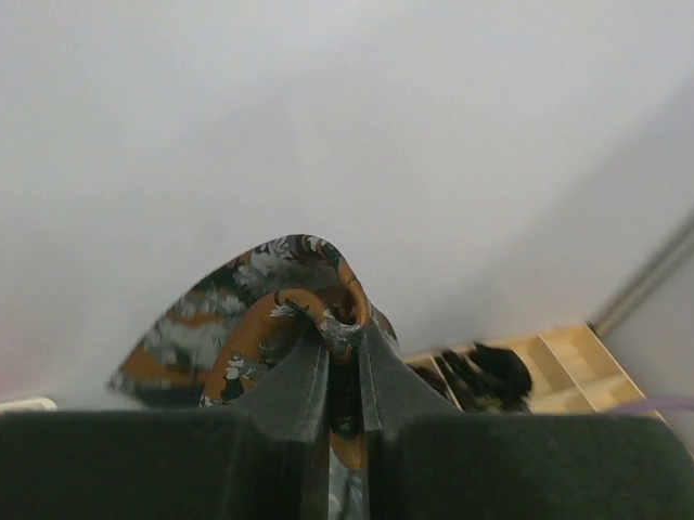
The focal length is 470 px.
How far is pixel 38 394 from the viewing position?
485 mm

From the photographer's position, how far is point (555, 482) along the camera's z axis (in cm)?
3.0

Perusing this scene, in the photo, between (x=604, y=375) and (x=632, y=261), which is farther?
(x=604, y=375)

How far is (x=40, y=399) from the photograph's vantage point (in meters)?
0.489

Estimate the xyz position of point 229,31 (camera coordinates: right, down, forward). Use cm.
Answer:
(-7.2, -13.9, 28.5)

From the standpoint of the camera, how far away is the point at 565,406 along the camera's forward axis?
0.727 metres

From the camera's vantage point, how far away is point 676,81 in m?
0.426

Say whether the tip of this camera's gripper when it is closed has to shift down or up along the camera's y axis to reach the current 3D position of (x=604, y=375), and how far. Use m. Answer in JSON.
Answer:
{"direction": "down", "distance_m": 0.174}

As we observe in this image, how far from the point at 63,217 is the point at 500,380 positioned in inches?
23.09

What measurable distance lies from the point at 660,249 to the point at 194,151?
672 mm

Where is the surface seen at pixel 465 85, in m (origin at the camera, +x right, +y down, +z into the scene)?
(0.093, -0.136, 0.362)

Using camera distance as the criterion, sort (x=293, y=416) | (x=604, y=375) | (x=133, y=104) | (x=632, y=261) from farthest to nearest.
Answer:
(x=604, y=375)
(x=632, y=261)
(x=133, y=104)
(x=293, y=416)

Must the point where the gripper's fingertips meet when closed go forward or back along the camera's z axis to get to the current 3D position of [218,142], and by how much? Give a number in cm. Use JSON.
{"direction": "forward", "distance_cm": 18.8}

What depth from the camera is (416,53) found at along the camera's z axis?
33.1 cm

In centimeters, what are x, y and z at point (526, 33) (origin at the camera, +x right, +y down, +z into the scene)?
(13.4, -16.9, 34.4)

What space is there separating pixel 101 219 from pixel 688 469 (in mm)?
388

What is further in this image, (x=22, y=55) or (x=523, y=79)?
(x=523, y=79)

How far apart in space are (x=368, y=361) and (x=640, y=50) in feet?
1.391

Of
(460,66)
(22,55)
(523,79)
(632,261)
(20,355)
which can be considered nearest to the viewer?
(22,55)

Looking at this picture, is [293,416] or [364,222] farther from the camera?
[364,222]

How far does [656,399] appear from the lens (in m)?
0.717

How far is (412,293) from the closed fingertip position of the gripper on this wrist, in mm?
410

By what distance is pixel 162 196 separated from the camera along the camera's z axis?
35.5 cm

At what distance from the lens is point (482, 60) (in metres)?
0.350

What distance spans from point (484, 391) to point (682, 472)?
0.681 meters

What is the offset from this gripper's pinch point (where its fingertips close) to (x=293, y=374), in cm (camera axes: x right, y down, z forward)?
(-1.1, 0.3, -5.5)

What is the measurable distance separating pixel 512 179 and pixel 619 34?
14.6cm
